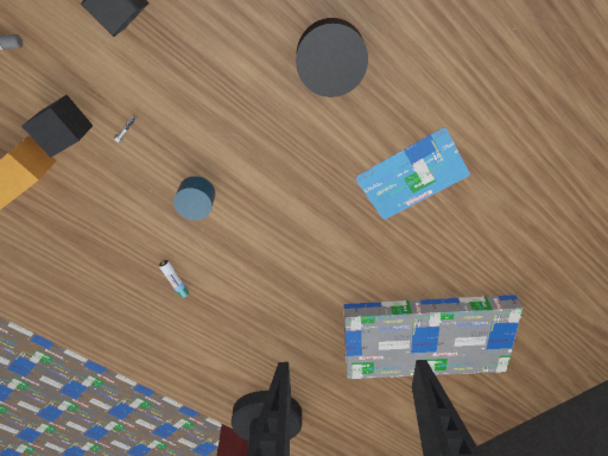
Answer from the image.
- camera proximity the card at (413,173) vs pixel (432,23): pixel (432,23)
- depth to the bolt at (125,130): 38.9 centimeters
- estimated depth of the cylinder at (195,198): 40.8 centimeters
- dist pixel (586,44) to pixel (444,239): 19.5 centimeters
